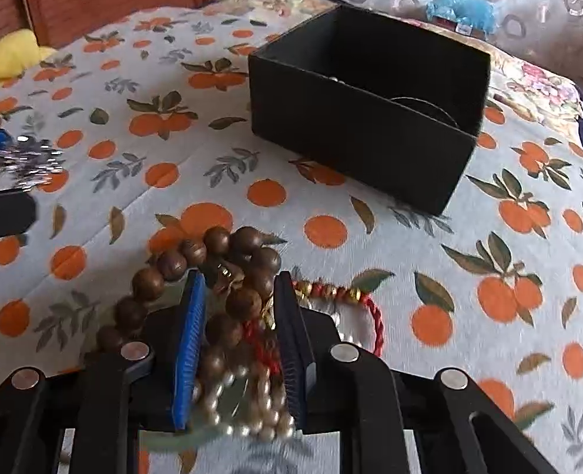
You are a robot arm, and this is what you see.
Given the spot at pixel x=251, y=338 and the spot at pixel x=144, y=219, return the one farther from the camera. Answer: spot at pixel x=144, y=219
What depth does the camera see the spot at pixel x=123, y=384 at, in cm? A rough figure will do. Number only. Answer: 7
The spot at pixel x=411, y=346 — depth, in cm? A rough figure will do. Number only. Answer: 15
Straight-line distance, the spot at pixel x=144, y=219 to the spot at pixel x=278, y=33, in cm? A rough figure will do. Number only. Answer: 25
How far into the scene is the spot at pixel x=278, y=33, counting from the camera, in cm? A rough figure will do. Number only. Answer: 32
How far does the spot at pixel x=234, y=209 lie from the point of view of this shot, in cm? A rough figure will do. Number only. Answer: 19
